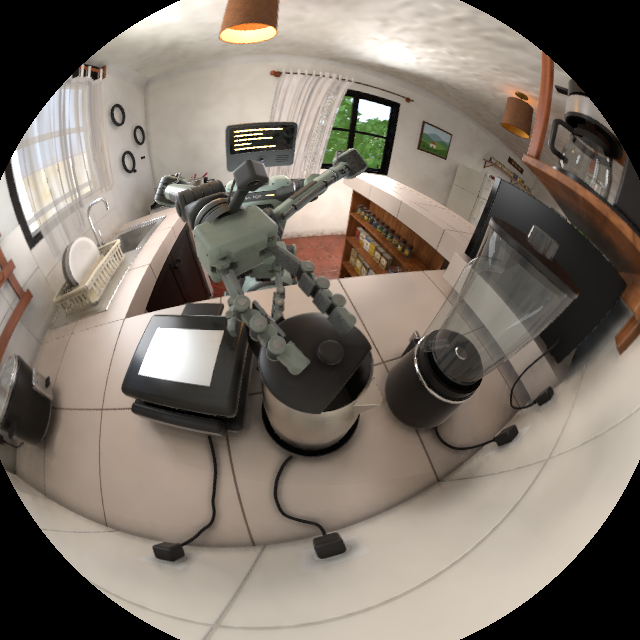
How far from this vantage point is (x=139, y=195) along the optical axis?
47.47 inches

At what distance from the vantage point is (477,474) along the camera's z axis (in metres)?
0.195

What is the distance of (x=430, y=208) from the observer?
0.863 meters

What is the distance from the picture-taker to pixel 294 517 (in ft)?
0.759

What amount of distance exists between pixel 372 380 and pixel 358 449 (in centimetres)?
20.9

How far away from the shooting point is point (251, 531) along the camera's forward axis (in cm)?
20.5

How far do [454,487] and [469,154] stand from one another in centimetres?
411.9

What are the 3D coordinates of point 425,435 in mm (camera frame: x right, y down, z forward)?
(210, 230, 338)

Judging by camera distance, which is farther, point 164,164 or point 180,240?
point 164,164

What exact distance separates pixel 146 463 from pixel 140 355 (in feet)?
0.719

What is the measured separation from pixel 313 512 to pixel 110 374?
1.871 ft

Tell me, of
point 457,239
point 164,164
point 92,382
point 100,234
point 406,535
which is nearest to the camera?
point 406,535

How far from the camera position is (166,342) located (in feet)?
1.065

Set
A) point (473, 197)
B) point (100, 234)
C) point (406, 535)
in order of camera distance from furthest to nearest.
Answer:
point (473, 197), point (100, 234), point (406, 535)

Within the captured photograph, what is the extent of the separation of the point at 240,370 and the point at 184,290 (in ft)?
3.629

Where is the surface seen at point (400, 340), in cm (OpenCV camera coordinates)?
(19.9, 5.1, 49.3)

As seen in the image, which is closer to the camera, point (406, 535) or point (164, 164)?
point (406, 535)

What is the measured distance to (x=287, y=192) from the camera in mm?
747

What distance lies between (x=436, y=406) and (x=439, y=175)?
138.43 inches

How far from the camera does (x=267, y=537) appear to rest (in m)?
0.202

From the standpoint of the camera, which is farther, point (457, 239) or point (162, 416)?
point (457, 239)

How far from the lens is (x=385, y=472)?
11.54 inches

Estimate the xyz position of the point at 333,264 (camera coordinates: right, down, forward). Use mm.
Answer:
(149, -612, 2265)
